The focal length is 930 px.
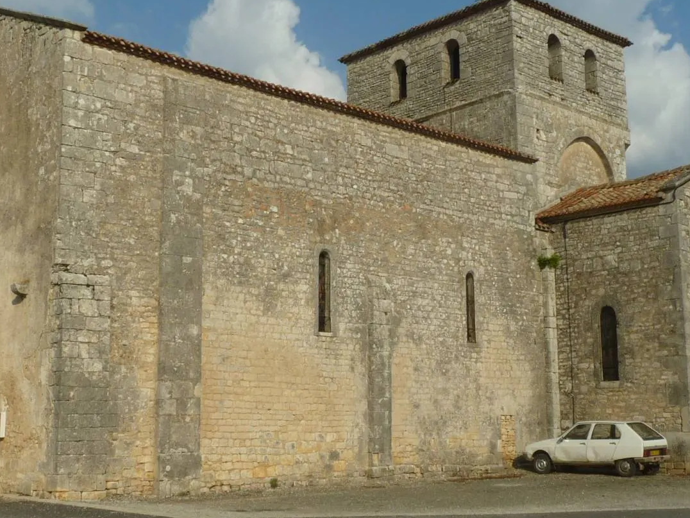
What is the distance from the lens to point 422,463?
1930 centimetres

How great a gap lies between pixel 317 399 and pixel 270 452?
149 cm

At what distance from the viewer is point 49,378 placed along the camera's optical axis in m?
14.6

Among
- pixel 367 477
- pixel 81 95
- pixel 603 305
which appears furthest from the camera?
pixel 603 305

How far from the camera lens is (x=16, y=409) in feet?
50.6

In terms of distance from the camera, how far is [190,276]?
16.1 metres

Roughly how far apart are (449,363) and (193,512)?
28.0 feet

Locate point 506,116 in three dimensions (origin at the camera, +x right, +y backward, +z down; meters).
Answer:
(4.22, -24.24, -3.72)

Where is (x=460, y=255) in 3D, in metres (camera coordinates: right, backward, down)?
(2.60, -20.88, -0.09)

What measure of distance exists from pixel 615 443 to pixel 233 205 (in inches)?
371

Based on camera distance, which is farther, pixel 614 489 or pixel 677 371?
pixel 677 371

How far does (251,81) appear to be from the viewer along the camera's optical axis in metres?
17.6

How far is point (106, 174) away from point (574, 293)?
38.8ft

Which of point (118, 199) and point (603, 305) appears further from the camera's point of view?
point (603, 305)

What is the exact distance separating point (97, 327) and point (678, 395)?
12511mm

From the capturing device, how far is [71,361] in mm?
14594

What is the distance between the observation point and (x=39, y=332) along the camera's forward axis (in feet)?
49.5

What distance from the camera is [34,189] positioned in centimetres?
1582

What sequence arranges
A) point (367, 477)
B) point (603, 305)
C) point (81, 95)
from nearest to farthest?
1. point (81, 95)
2. point (367, 477)
3. point (603, 305)

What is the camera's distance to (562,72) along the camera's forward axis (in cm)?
2590

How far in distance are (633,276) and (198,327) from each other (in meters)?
10.6

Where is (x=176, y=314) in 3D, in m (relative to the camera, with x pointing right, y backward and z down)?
(-2.89, -15.82, 0.94)
